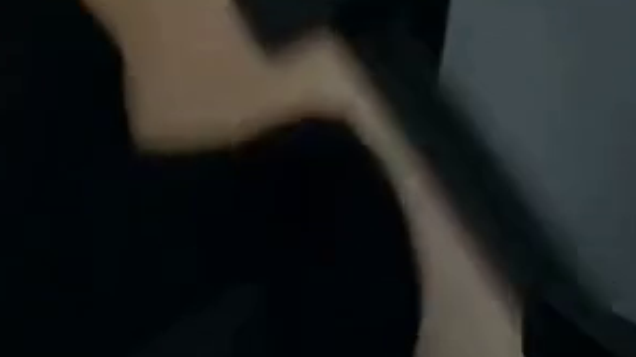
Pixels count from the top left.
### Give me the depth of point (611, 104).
About 109.4cm from the camera.

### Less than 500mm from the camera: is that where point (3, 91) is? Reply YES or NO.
YES

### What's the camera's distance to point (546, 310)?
Looks like 9.6cm.

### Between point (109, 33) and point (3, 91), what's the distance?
Looks like 3.4cm.

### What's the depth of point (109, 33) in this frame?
21.0cm from the camera.

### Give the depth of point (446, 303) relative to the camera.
Roughly 16.6cm.

